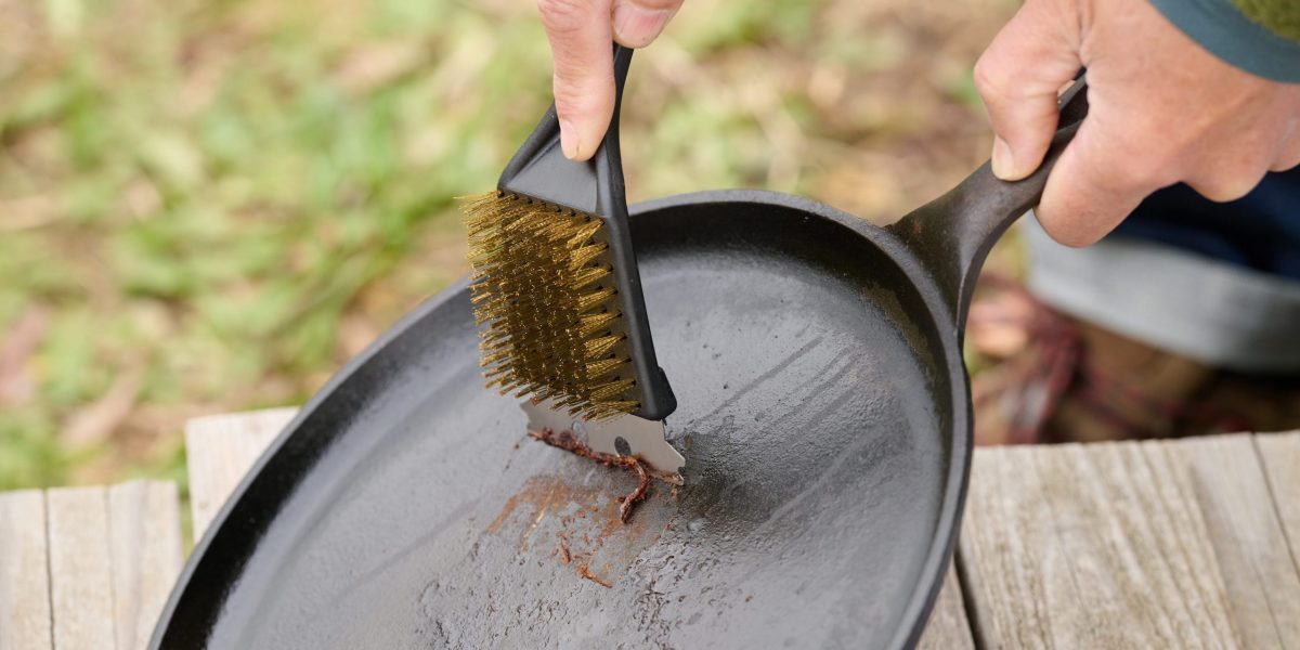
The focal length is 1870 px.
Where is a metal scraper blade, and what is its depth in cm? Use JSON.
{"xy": [610, 436], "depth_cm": 70.4}
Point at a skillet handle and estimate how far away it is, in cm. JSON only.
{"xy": [982, 213], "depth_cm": 66.1}
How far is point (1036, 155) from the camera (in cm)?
66.0
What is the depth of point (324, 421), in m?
0.777
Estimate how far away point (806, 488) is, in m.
0.680
